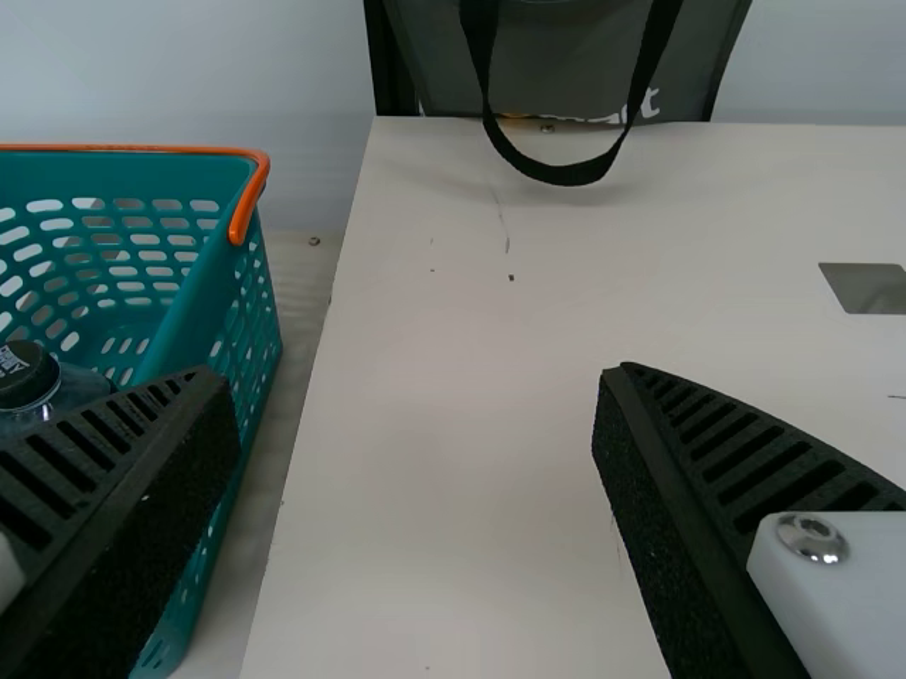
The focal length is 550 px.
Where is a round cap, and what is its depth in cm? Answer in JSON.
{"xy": [30, 371], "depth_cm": 31.8}
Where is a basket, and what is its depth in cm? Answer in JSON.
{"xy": [133, 260], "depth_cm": 51.0}
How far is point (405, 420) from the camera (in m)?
0.327
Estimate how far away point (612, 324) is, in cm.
37.2
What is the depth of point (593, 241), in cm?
42.7
